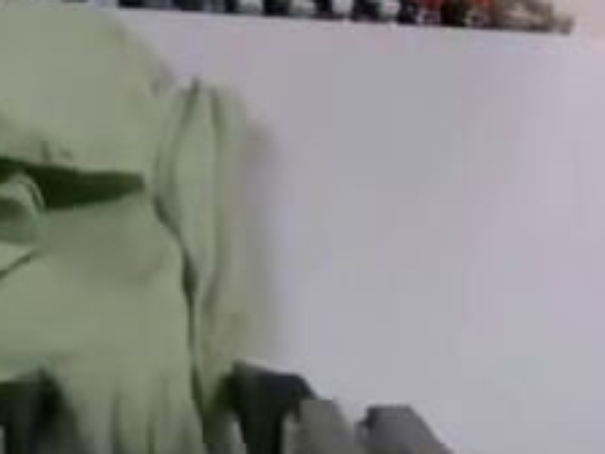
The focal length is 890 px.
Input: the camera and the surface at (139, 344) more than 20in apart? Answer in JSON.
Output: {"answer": false}
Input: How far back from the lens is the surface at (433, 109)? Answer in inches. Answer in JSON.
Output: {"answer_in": 17.4}
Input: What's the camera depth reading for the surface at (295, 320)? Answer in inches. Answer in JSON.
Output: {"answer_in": 10.8}
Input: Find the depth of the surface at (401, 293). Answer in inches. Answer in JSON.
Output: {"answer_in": 11.6}
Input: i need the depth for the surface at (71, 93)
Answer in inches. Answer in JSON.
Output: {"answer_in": 15.0}
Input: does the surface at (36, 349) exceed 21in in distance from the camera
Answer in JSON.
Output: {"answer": false}
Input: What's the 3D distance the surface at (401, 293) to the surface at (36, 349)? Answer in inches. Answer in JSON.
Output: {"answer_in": 4.7}
